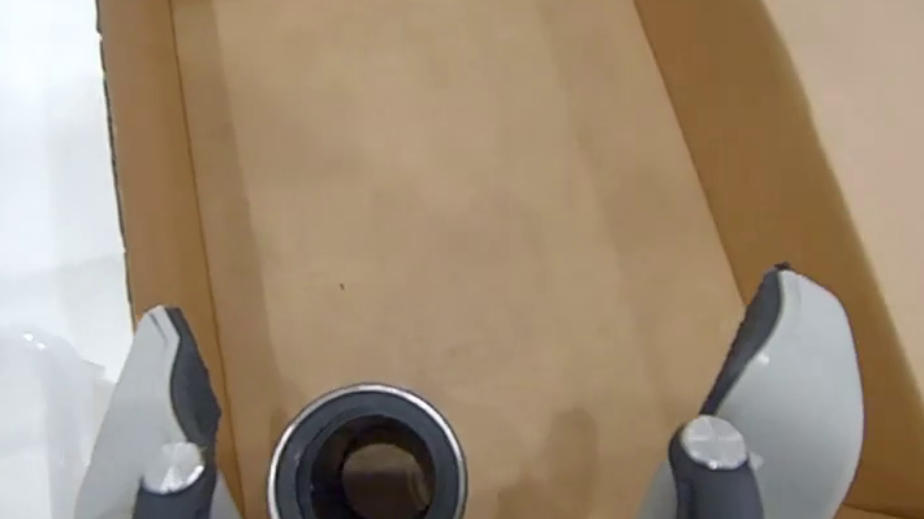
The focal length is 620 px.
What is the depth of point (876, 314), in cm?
17.4
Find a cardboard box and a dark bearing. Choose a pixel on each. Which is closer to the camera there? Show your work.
Cardboard box: pixel (492, 44), depth: about 26.4 cm
Dark bearing: pixel (370, 470), depth: about 21.6 cm
Comparison: 21.6 < 26.4
Answer: dark bearing
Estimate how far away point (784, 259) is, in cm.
20.9
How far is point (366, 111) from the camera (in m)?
0.256
